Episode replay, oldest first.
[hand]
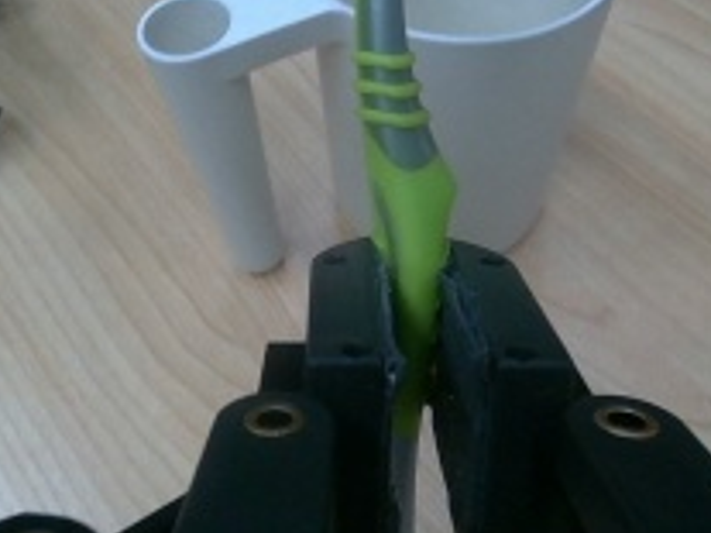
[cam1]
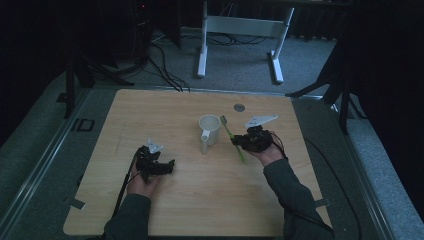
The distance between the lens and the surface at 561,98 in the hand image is 18.3 cm.
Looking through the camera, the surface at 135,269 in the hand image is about 24.8 cm away.
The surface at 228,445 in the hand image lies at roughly 6.7 cm from the camera.
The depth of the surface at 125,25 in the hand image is 31.7 cm.
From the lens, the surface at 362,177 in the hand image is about 21.4 cm away.
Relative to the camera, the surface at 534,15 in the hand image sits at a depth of 21.9 cm.
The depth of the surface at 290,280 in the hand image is 24.3 cm.
